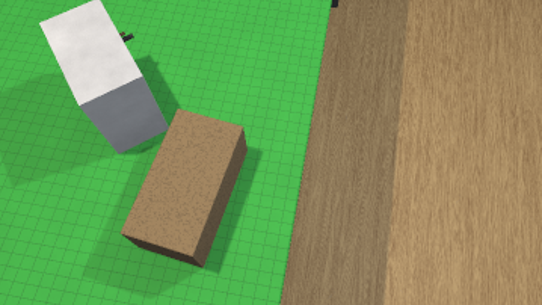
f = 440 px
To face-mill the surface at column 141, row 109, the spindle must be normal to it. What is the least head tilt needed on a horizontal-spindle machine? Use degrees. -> 0°.
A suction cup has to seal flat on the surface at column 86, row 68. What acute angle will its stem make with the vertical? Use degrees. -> 0°.
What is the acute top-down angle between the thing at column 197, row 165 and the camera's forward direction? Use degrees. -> 21°.
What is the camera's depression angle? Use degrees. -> 65°.
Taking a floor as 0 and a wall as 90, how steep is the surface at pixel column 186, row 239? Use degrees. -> 0°.
